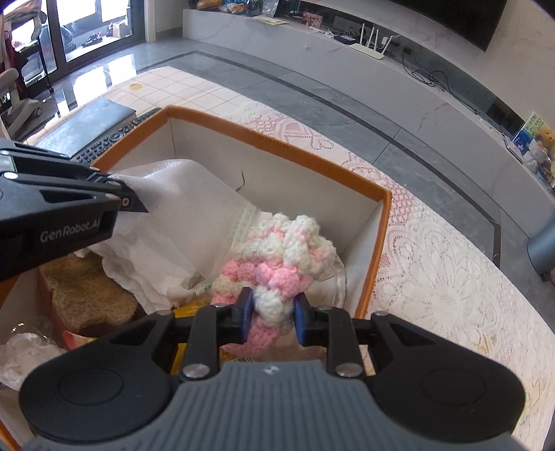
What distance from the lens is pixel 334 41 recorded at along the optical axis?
1.168 meters

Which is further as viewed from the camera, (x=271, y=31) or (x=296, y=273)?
(x=271, y=31)

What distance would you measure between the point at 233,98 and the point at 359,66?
1.178 metres

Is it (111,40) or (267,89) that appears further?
(111,40)

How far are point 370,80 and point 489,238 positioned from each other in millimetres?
1036

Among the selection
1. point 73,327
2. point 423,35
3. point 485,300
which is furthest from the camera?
point 423,35

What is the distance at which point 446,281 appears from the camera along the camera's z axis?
0.266 m

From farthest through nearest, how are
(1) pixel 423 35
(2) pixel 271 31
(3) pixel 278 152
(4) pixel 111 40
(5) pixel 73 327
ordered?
(4) pixel 111 40 → (2) pixel 271 31 → (1) pixel 423 35 → (3) pixel 278 152 → (5) pixel 73 327

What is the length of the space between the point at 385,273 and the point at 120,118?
431mm

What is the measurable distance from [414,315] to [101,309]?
0.279m

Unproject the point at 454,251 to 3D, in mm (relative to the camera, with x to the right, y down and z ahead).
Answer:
(250, 23, 295)

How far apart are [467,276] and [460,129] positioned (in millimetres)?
1204

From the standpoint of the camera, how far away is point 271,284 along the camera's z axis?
0.411 ft

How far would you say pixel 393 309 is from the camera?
0.238 m

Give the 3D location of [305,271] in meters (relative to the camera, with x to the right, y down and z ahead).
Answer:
(0.016, 0.018, 0.130)

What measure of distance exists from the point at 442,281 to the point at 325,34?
1604 millimetres

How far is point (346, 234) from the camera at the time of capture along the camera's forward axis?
224mm

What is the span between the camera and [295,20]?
4.457ft

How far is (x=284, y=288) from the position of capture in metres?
0.123

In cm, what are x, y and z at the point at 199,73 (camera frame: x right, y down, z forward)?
(-44.4, -97.9, 130.8)

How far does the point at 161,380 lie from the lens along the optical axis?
5.0cm

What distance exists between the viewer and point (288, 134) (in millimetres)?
362

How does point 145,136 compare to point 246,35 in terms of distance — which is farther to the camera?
point 246,35
